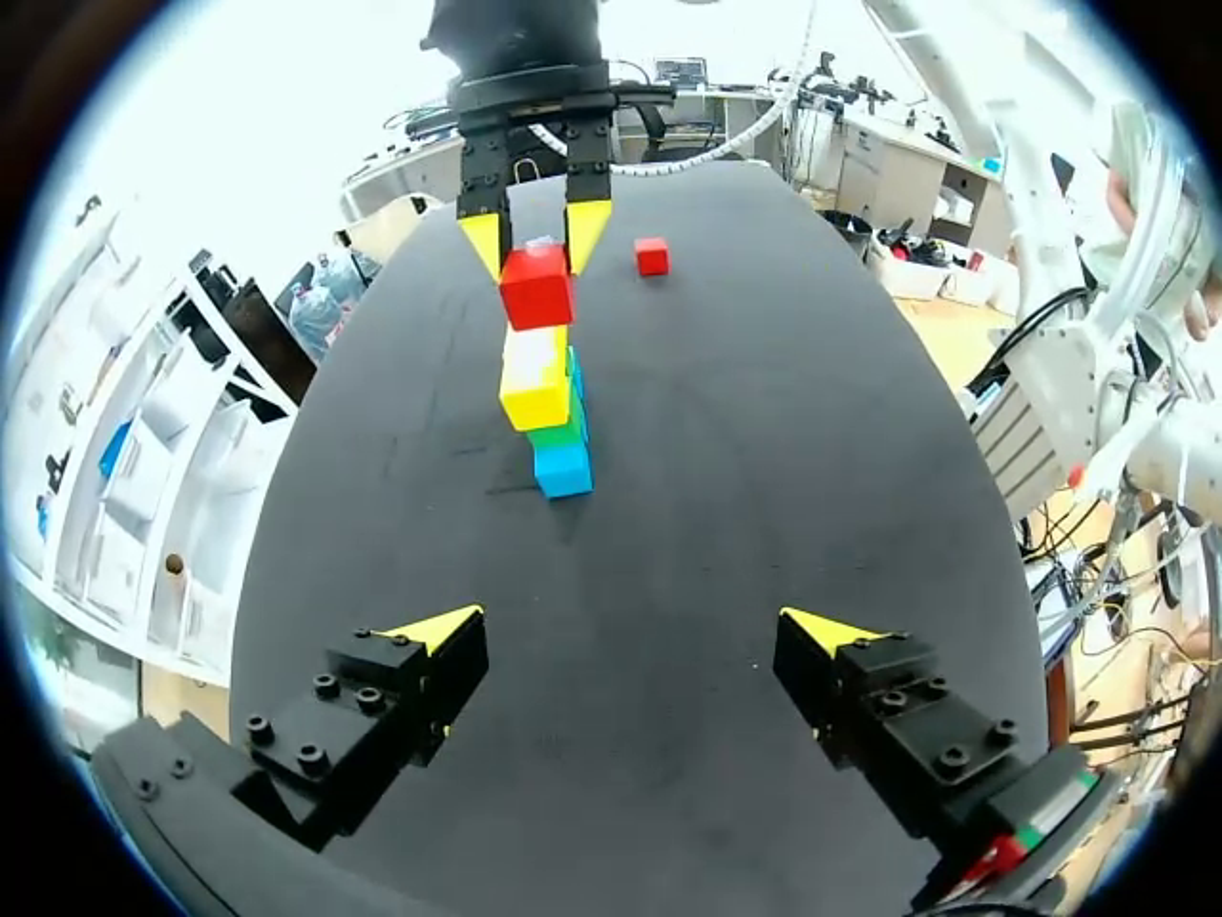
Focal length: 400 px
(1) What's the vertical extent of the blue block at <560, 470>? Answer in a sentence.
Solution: Its top is 0.035 m up.
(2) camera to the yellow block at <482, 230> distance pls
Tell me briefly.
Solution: Maybe 0.157 m.
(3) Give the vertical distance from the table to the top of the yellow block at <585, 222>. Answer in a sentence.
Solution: It reaches 0.160 m.
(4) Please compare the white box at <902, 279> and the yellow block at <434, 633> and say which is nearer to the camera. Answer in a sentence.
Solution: That's the yellow block.
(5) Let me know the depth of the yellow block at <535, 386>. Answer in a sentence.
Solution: The yellow block at <535, 386> sits about 0.194 m away.
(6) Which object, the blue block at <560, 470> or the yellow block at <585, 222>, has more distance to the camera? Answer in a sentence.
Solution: The blue block sits farther back.
